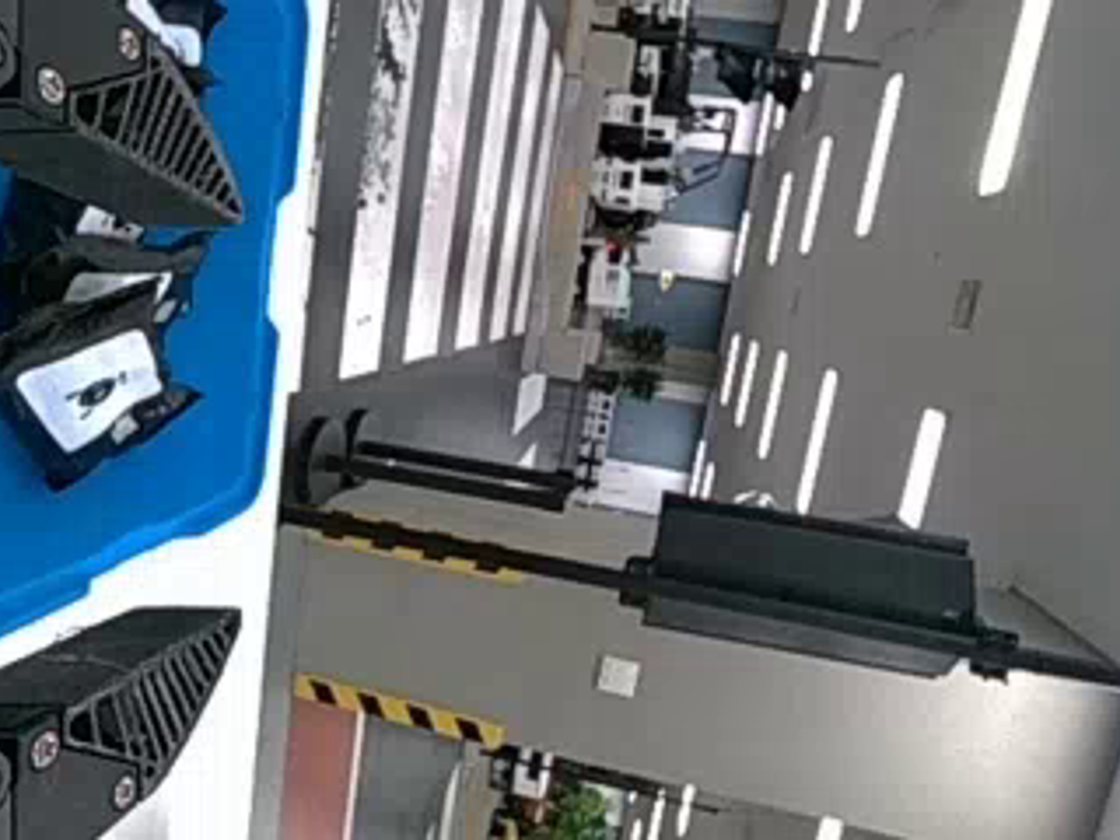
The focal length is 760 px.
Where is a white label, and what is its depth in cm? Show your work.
Pixel: (89, 386)
Edge pixels: (42, 418), (149, 346)
Span in pixels = sqrt((149 - 42)^2 + (418 - 346)^2) = 129 px
Real span: about 5.7 cm
Distance from the camera = focal length * real span / span in pixels = 760 * 5.7 / 129 = 33.6 cm
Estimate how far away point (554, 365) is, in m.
7.478
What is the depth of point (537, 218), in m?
6.214
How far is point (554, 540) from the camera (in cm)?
277.0
